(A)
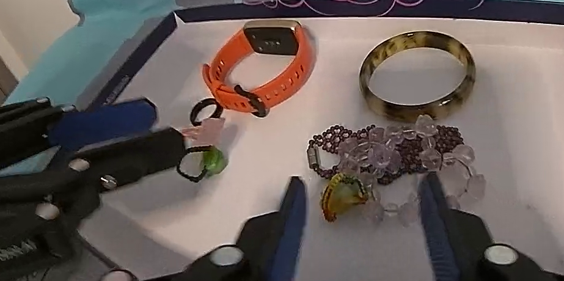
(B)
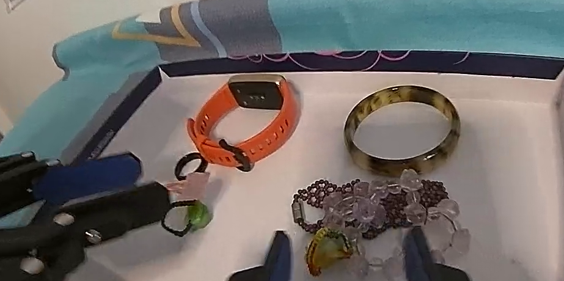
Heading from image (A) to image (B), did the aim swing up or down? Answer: up
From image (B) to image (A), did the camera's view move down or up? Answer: down
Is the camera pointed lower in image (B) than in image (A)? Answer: no
